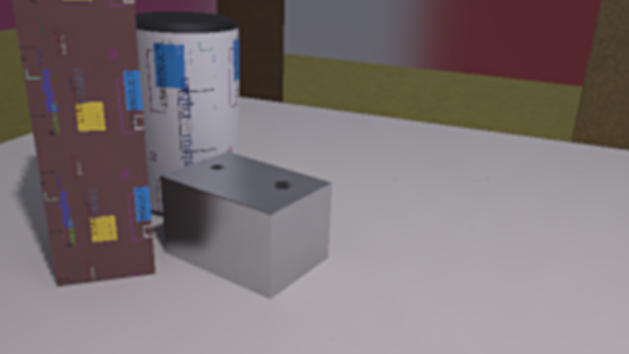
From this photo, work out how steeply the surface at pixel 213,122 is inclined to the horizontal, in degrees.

90 degrees

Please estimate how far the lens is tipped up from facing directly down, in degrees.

68 degrees

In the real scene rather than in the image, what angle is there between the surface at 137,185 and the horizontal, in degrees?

90 degrees

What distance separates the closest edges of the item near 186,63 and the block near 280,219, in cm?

0.9 centimeters

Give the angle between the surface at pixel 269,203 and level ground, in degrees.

1 degree

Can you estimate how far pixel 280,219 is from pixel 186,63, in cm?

11.4 centimeters

